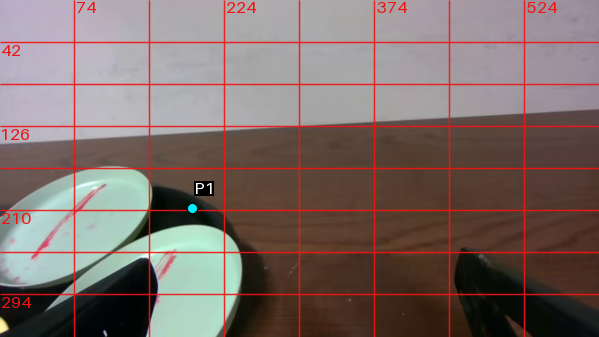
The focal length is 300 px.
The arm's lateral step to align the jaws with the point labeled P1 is 13.7 cm left.
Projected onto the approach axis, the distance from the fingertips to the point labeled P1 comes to 26.3 cm.
